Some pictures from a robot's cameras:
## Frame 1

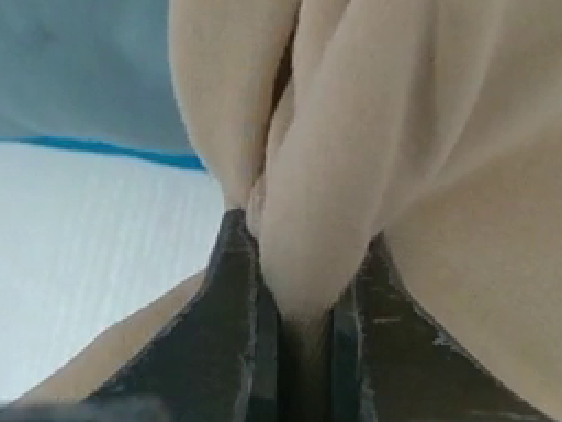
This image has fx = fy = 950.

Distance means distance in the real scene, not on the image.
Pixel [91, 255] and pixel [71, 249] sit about 8 mm from each other.
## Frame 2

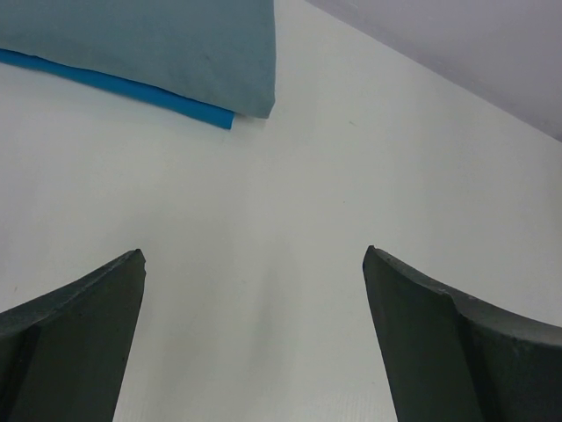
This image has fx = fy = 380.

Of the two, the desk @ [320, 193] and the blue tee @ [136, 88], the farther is the desk.
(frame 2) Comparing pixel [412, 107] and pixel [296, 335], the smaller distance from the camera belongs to pixel [296, 335].
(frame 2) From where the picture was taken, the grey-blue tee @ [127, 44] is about 317 mm away.
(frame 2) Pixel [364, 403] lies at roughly 346 mm from the camera.
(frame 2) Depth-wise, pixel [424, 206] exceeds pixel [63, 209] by 187 mm.
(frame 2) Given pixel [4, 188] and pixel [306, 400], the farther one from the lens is pixel [306, 400].
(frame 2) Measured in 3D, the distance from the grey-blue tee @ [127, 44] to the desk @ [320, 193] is 234 mm.
